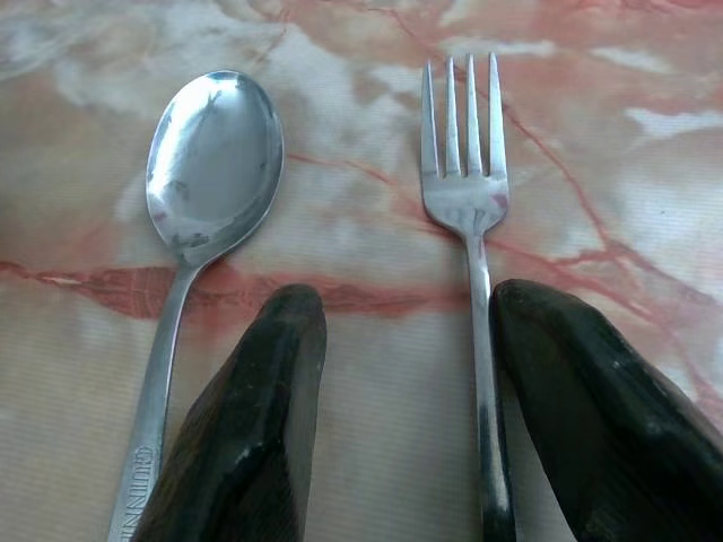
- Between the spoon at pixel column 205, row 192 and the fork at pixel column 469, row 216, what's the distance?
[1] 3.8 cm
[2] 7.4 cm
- 2
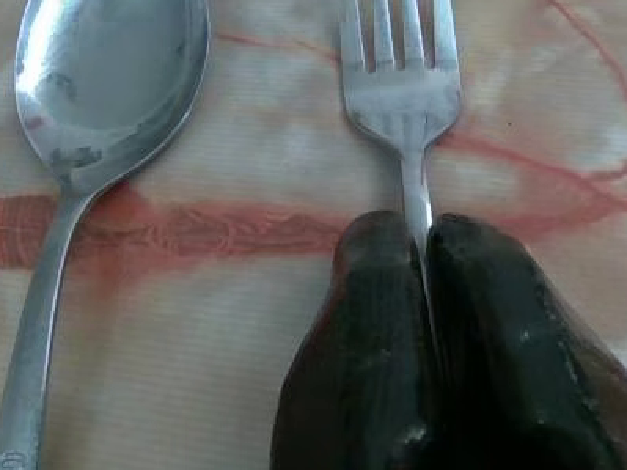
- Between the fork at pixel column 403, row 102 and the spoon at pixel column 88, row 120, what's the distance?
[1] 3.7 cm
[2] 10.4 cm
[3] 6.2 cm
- 3
